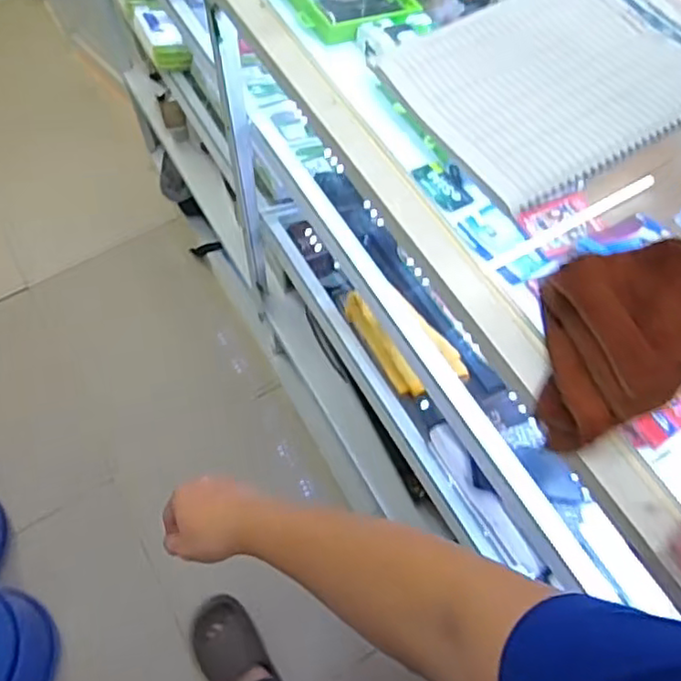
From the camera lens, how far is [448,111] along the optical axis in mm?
565

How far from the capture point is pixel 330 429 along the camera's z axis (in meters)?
1.259

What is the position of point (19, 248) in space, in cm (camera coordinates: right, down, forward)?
(-88.7, -25.6, 173.5)

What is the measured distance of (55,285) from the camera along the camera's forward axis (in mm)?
1697

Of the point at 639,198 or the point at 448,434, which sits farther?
the point at 639,198

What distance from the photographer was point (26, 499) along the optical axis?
150.0 cm

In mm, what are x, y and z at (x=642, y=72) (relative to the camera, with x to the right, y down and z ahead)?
(277, -248, 594)

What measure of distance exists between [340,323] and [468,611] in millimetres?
643

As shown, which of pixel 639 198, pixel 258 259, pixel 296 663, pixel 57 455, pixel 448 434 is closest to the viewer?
pixel 448 434

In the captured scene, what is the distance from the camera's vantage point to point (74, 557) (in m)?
1.362

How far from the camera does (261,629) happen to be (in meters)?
1.399

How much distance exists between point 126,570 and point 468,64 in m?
1.220

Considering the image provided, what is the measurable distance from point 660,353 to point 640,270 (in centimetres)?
7.4

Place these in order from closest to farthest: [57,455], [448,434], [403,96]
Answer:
[403,96]
[448,434]
[57,455]

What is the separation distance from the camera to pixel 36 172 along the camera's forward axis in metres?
1.846

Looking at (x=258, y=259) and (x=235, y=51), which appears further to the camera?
(x=258, y=259)

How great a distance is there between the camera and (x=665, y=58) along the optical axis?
0.605m

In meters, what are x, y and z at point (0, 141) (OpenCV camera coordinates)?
(-1.043, -0.610, 1.894)

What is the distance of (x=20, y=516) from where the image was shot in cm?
147.0

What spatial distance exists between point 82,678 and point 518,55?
135.2cm

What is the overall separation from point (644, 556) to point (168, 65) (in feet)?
3.755

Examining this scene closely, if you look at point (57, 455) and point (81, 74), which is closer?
point (57, 455)

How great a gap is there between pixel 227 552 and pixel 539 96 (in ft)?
1.630
